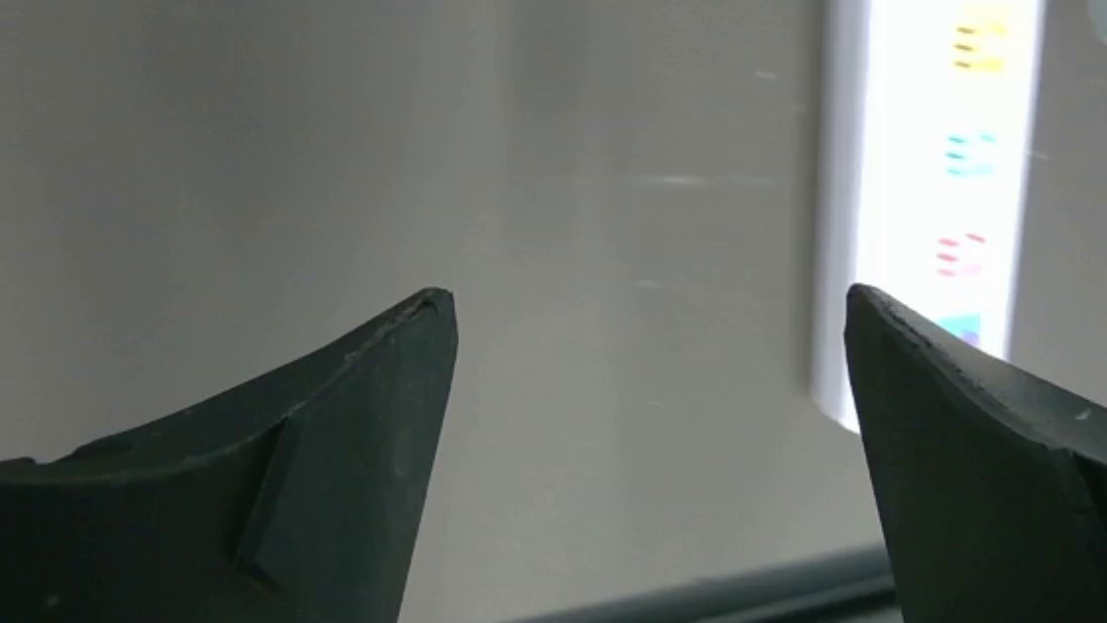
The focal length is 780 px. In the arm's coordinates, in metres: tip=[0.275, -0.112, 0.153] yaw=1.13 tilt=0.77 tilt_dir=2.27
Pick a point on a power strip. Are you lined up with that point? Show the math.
Power strip: pixel (930, 127)
Where the gripper would land if lowered straight down: (511, 195)
Error right in the picture ≈ 0.154 m
Error up in the picture ≈ 0.020 m
Picture right, in the arm's axes = (cos(yaw), sin(yaw)) = (cos(1.13), sin(1.13)) = (0.427, 0.904)
Picture up, in the arm's axes = (-sin(yaw), cos(yaw)) = (-0.904, 0.427)
Move = error right × picture right + error up × picture up = 0.154 × (0.427, 0.904) + 0.020 × (-0.904, 0.427) = (0.048, 0.148) m
New position = tip + move = (0.275, -0.112) + (0.048, 0.148) = (0.323, 0.036) m
Distance to move = √(0.048² + 0.148²) = 0.156 m
Lined up (within 0.02 m)? 0.156 ≥ 0.02, so no
